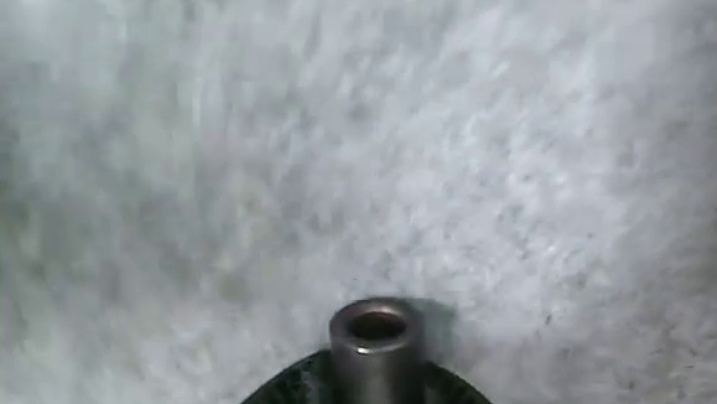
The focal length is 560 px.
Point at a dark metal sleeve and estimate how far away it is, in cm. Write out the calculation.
Position in the image: (375, 386)
Edges: (335, 393), (423, 385)
Apparent size = √((423 − 335)² + (393 − 385)²) = 88 px
Actual size ≈ 1.8 cm
Depth = focal length × actual size / apparent size = 560 × 1.8 / 88 = 11.5 cm
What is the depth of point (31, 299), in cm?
11.8
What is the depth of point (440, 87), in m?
0.098
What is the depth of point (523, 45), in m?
0.095
